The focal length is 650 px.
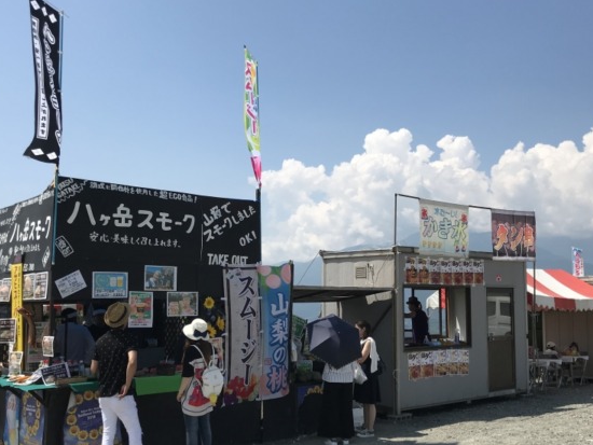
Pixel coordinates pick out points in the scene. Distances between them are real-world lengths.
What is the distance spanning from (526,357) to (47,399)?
29.9 feet

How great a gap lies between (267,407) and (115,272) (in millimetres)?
2736

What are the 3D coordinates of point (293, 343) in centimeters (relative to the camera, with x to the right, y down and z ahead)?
(-4, 173, 922)

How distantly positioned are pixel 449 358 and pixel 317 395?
9.94 ft

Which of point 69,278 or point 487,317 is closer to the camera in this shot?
point 69,278

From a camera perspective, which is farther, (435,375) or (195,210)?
(435,375)

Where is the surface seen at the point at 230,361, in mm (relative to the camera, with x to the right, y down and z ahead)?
(-860, 1815, 8443)

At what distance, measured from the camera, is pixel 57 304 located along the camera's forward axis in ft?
26.4

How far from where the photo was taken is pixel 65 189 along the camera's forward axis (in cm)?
770

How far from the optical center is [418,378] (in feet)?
35.0

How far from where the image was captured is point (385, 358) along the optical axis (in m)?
10.6

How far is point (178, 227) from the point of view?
853 cm

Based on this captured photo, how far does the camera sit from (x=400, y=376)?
10.4 meters

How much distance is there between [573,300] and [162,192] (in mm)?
10064

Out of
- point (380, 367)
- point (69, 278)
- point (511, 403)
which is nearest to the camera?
point (69, 278)

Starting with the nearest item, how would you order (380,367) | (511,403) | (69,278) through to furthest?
(69,278) → (380,367) → (511,403)

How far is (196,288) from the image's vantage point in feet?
27.8

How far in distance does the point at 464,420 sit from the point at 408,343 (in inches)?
65.1

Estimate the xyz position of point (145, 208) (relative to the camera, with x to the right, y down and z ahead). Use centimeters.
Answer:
(-191, -17, 830)

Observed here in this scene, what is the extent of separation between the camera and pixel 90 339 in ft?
26.4

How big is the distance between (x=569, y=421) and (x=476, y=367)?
2.15 meters

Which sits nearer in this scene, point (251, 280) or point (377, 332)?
point (251, 280)

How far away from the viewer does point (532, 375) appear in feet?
47.1
